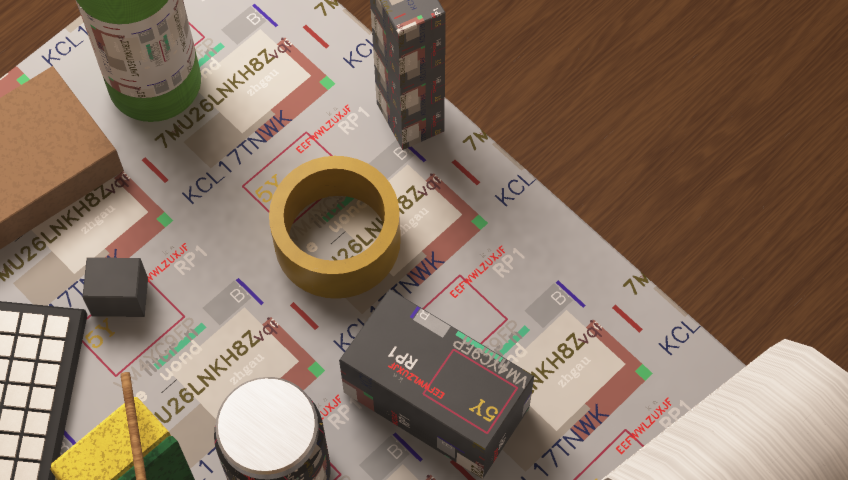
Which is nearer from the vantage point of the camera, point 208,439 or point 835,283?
point 208,439

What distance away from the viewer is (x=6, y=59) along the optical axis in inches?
98.28

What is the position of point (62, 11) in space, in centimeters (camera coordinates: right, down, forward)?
(-52.4, -33.1, 252.8)

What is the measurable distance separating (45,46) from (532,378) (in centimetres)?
50.1

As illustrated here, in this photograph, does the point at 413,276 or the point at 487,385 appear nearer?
the point at 487,385

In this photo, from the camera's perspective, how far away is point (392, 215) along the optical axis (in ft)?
4.283

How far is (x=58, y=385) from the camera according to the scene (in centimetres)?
128.8

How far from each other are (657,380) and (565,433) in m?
0.081

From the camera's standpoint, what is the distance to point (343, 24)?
1429 mm

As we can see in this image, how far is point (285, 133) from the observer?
1.388 metres

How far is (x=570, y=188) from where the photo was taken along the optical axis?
2408 mm

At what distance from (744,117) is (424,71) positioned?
125.3 centimetres

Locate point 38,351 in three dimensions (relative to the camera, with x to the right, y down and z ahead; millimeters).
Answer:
(-287, 83, 1299)

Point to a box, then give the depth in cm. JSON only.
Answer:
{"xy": [410, 67], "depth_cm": 126.8}

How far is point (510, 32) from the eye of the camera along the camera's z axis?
2.510m

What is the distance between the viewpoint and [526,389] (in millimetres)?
1229

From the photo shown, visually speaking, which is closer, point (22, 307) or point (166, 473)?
point (166, 473)

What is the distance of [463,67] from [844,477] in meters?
1.709
